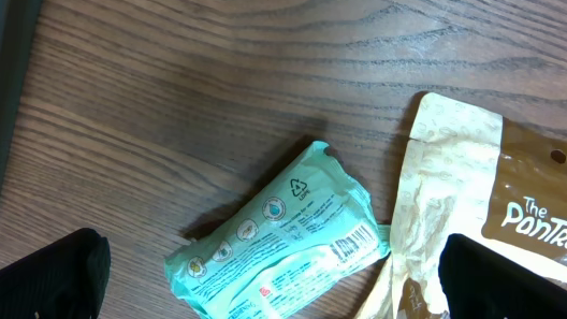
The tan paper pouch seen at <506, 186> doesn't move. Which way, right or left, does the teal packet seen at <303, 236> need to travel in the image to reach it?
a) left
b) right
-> b
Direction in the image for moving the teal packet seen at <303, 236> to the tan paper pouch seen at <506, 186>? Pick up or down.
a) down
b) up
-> b
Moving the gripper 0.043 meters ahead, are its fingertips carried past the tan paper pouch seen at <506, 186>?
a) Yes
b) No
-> b
